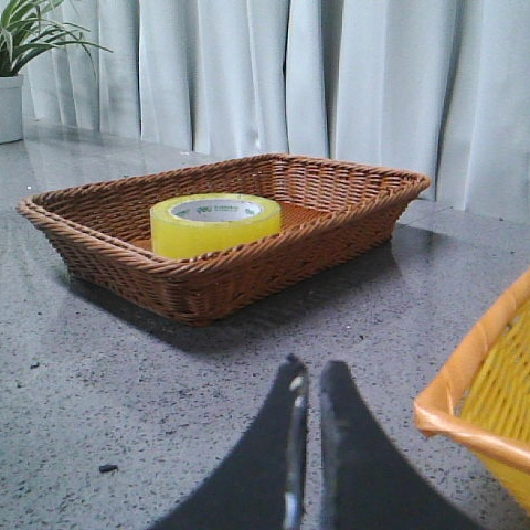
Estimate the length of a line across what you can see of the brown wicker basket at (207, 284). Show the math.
Real size: about 31.6 cm
Edges: (68, 268), (403, 210)
Apparent size = sqrt((403 - 68)^2 + (268 - 210)^2) = 340 px
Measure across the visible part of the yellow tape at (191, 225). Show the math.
Real size: about 10.3 cm
Edges: (152, 229), (279, 218)
Apparent size = sqrt((279 - 152)^2 + (229 - 218)^2) = 127 px
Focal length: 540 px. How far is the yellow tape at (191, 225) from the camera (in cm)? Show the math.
Distance = focal length * real size / apparent size = 540 * 10.3 / 127 = 43.8 cm
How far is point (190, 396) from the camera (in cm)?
31.8
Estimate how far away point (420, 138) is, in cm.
72.2
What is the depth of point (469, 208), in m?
0.69
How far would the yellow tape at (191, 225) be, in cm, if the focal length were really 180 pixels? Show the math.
Distance = focal length * real size / apparent size = 180 * 10.3 / 127 = 14.6 cm
